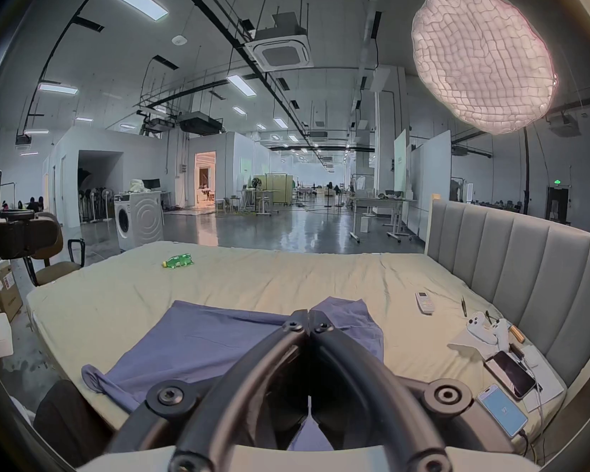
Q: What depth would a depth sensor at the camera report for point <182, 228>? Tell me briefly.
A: The distance from the camera to point <182, 228> is 4.34 metres.
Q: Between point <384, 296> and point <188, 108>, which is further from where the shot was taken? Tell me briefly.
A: From the camera's viewpoint, the farther of point <188, 108> and point <384, 296> is point <188, 108>.
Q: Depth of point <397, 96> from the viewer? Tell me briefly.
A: Relative to the camera, point <397, 96> sits at a depth of 4.82 metres.
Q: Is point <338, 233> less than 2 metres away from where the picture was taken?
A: No.
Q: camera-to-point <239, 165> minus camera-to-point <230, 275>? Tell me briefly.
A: Seen from the camera, point <239, 165> lies further off than point <230, 275> by about 6.27 metres.
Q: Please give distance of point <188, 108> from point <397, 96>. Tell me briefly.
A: The distance from point <188, 108> to point <397, 96> is 7.62 metres.
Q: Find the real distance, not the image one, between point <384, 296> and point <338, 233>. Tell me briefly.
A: A string stretched from point <384, 296> to point <338, 233> would measure 3.25 metres.
